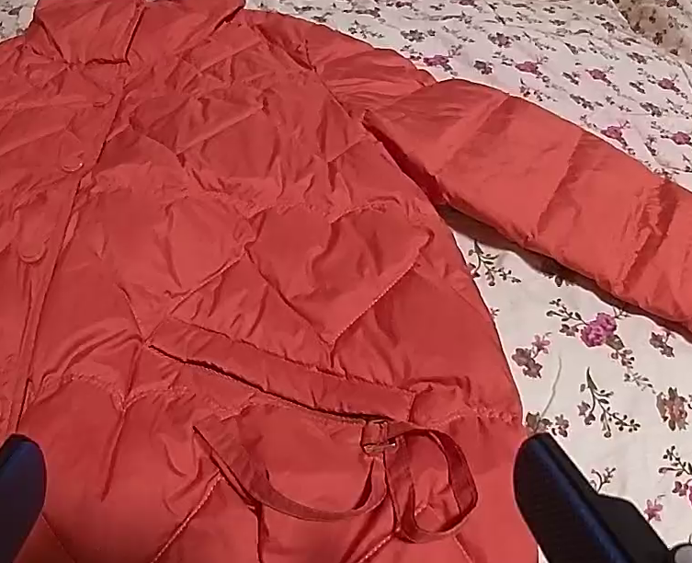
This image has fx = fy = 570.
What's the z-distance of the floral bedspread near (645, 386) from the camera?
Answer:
12.3 inches.
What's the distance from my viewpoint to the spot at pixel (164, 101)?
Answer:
17.0 inches.
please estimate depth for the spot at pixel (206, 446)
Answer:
9.1 inches.
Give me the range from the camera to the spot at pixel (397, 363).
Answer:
11.2 inches.
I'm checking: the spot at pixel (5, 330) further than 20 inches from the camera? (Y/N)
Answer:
N.
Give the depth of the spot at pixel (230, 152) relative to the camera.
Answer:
15.4 inches.
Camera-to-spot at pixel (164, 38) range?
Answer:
20.0 inches.
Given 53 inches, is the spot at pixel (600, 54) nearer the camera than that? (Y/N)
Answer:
Y.
